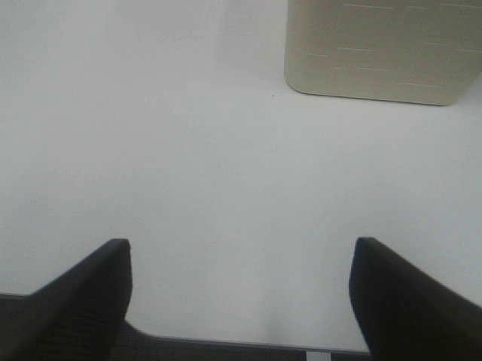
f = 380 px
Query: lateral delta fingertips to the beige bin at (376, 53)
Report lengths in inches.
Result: right: 5.7
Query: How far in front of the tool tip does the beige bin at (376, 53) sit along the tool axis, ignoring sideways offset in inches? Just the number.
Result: 11.9
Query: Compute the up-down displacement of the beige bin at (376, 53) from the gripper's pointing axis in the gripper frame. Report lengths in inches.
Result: up: 1.7
